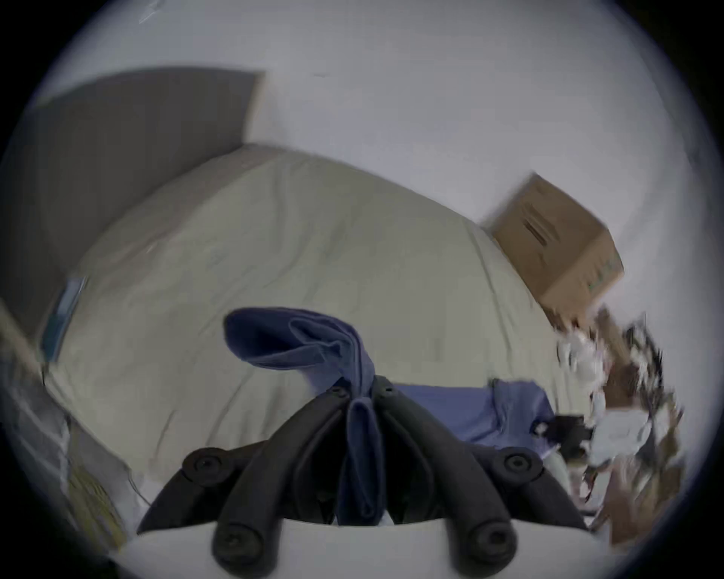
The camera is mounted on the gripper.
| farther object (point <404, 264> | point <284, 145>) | point <284, 145> |
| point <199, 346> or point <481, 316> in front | point <199, 346> |
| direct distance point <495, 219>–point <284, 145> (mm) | 1276 |
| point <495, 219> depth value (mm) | 1136 |
